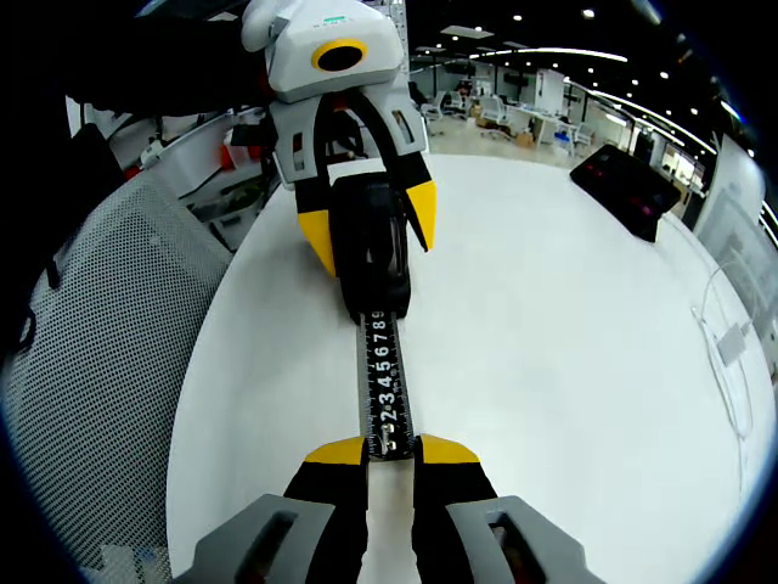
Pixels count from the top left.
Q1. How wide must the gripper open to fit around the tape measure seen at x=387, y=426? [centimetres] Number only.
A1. 2.4

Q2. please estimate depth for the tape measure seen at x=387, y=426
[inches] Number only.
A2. 4.7

